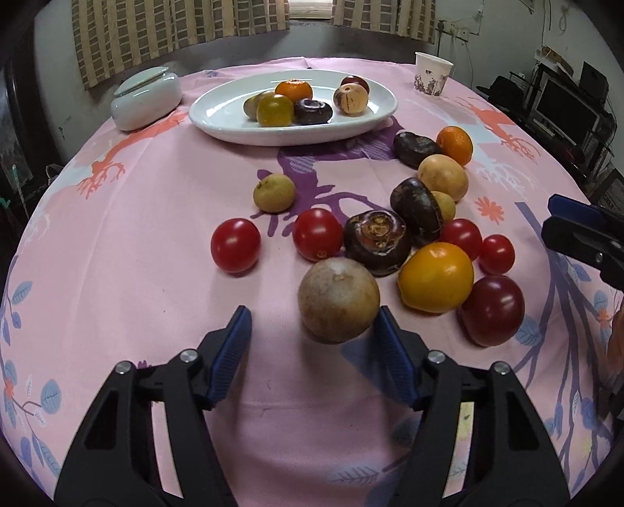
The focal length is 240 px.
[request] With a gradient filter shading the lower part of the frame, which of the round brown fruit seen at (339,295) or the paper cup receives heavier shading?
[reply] the round brown fruit
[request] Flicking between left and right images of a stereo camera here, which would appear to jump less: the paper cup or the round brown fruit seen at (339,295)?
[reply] the paper cup
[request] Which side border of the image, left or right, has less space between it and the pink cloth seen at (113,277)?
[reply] left
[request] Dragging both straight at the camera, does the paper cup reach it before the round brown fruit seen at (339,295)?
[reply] no
